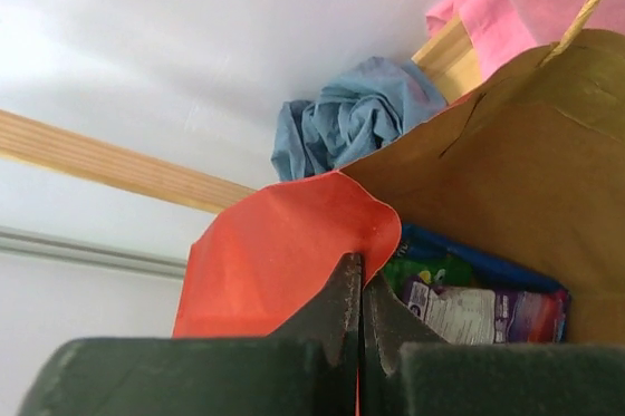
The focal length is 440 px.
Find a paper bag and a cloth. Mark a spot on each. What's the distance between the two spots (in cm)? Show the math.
Paper bag: pixel (604, 192), depth ≈ 27.1 cm
Cloth: pixel (381, 99), depth ≈ 51.2 cm
Offset in the image plane ≈ 17.7 cm
Depth offset = 51.2 − 27.1 = 24.1 cm
Straight-line distance = √(offset in the image plane² + depth offset²) = √(17.7² + 24.1²) = 29.9 cm
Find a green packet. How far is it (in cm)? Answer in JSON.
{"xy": [450, 270], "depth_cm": 34.7}
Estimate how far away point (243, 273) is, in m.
0.150
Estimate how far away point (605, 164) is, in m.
0.254
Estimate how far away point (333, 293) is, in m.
0.107
